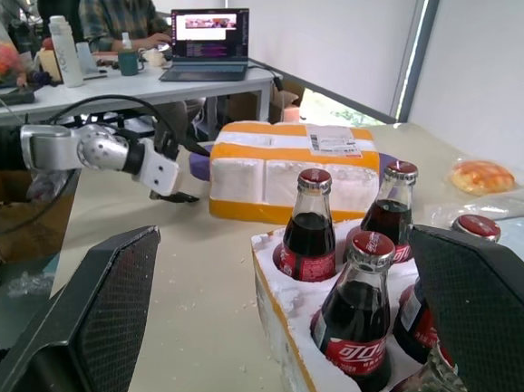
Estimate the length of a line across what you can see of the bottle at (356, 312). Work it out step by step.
True size ≈ 4.9 cm
Edge pixels: (318, 311), (389, 313)
Size in pixels = sqrt((389 - 318)^2 + (313 - 311)^2) = 71 px
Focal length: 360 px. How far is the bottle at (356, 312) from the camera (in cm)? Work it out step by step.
Distance from the camera = focal length * true size / size in pixels = 360 * 4.9 / 71 = 24.8 cm
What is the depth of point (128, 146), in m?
0.48
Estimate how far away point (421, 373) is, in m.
0.18
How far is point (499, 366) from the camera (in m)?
0.07
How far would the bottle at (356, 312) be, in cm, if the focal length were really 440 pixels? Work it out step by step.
Distance from the camera = focal length * true size / size in pixels = 440 * 4.9 / 71 = 30.4 cm
